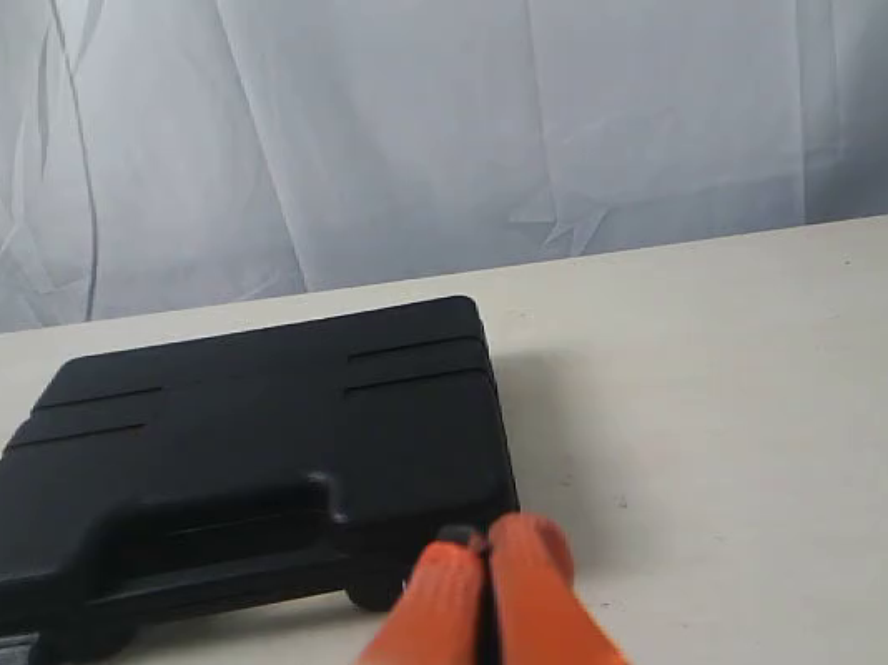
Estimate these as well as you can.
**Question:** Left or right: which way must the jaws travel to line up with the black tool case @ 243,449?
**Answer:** left

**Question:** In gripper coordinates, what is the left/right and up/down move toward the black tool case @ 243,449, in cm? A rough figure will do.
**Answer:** 12 to the left, 11 down

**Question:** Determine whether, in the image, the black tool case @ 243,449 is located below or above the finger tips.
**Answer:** above

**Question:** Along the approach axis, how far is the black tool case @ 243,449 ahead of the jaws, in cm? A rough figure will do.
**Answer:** 26

